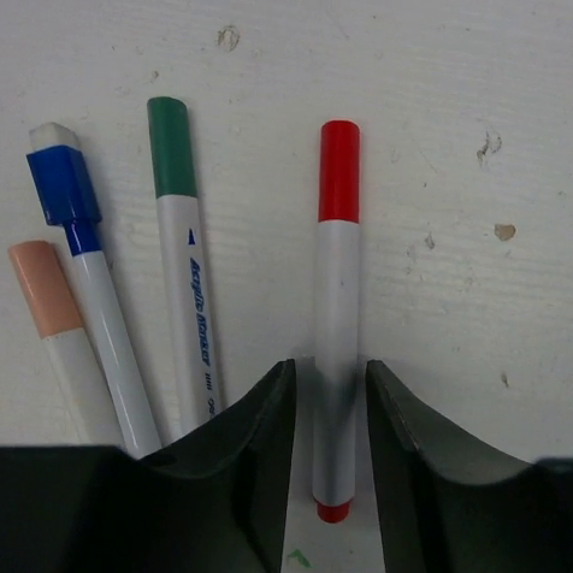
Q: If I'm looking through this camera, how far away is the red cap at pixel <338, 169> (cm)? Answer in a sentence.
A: The camera is separated from the red cap at pixel <338, 169> by 14.3 cm.
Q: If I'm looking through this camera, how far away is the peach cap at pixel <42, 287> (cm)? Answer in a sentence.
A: The camera is separated from the peach cap at pixel <42, 287> by 14.6 cm.
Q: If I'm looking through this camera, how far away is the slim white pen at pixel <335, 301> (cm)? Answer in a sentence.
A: The camera is separated from the slim white pen at pixel <335, 301> by 14.9 cm.
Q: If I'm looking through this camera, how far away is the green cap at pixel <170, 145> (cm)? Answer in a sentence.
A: The camera is separated from the green cap at pixel <170, 145> by 14.4 cm.
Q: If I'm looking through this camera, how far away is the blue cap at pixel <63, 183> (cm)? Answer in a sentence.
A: The camera is separated from the blue cap at pixel <63, 183> by 14.1 cm.
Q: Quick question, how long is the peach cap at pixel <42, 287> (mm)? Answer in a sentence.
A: Measured end to end, the peach cap at pixel <42, 287> is approximately 30 mm.
